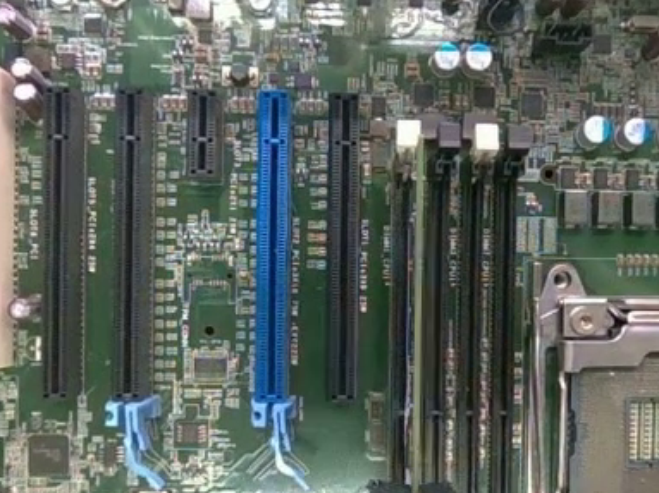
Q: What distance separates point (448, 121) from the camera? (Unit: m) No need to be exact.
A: Approx. 0.21 metres.
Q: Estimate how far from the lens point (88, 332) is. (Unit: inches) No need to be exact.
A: Approx. 8 inches.
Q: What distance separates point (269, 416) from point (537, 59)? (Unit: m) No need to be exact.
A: Approx. 0.14 metres.
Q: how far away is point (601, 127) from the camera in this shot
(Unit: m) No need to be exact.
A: Approx. 0.20 metres.
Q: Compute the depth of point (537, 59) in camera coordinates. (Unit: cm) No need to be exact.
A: Approx. 21 centimetres.
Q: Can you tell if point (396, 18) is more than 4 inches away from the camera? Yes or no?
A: Yes.
